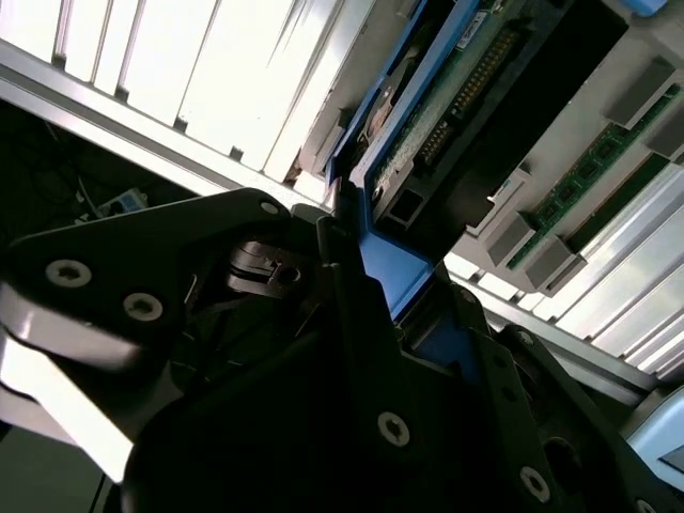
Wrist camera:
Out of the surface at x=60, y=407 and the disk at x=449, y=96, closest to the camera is the surface at x=60, y=407.
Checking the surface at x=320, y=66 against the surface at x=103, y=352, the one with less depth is the surface at x=103, y=352.
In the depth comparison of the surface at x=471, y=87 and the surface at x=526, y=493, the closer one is the surface at x=526, y=493.
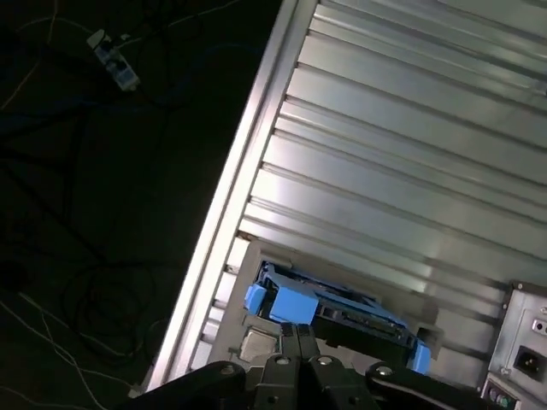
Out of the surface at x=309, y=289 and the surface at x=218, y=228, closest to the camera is the surface at x=309, y=289.
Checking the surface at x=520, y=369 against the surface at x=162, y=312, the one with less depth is the surface at x=520, y=369.
